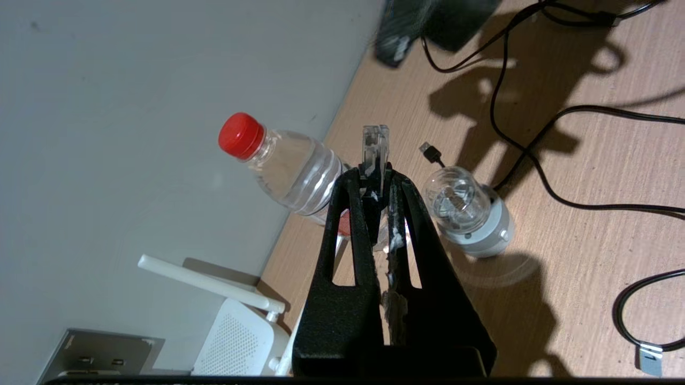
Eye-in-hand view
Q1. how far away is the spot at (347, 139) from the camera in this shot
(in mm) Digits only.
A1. 535

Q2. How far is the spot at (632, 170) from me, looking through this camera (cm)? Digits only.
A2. 27.7

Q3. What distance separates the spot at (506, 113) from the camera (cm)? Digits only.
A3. 37.4

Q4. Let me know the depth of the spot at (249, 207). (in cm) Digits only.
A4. 47.6

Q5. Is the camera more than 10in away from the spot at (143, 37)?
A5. yep

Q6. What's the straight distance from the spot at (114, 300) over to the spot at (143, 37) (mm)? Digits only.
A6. 279

